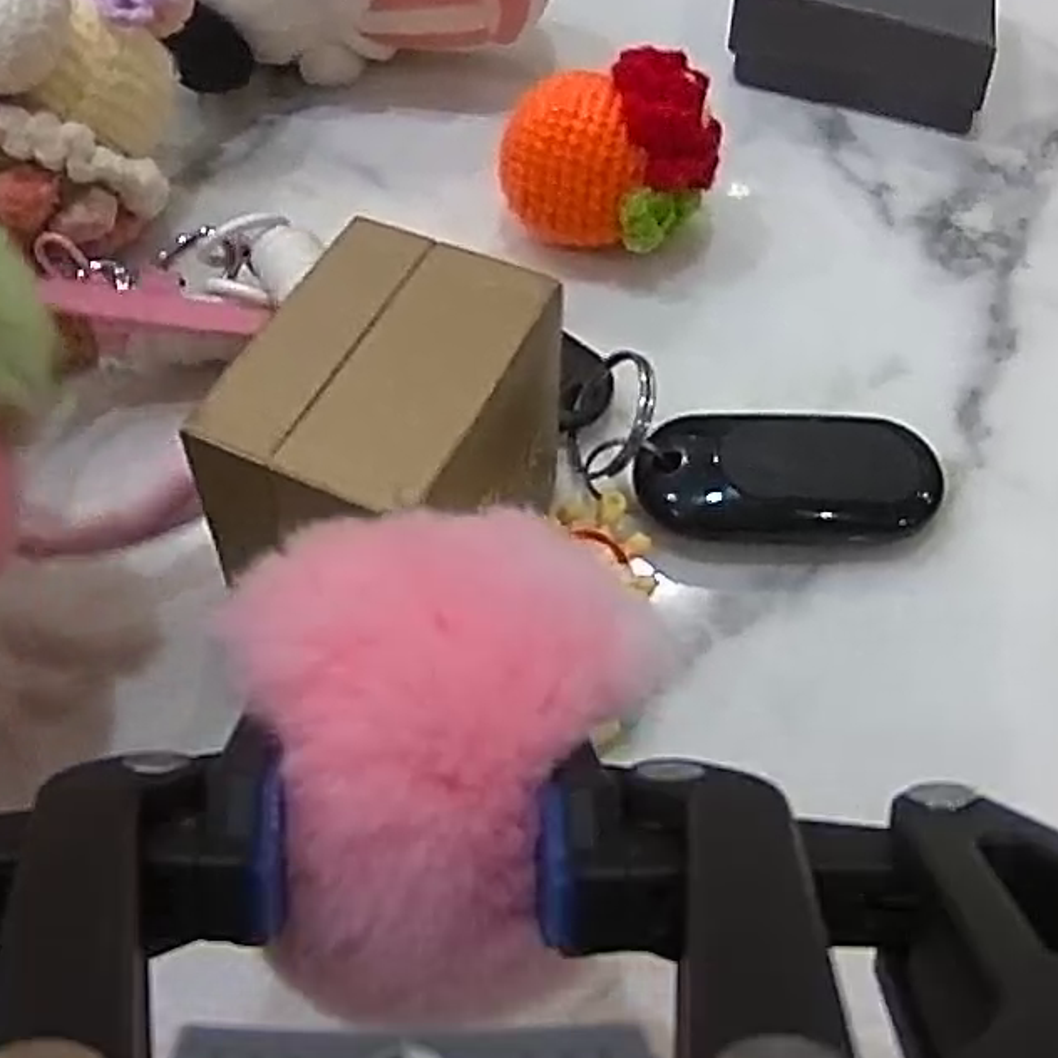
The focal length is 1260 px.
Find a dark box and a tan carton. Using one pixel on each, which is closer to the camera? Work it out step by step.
Dark box: at (867, 4), depth: about 31.8 cm
Tan carton: at (377, 389), depth: about 20.4 cm
Compare the depths: 20.4 < 31.8
Closer to the camera: tan carton
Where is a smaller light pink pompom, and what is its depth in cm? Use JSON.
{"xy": [419, 675], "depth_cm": 11.3}
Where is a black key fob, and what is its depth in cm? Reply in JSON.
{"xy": [790, 471], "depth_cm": 24.4}
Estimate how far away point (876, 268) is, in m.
0.299
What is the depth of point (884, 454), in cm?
24.6
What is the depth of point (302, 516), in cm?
20.1
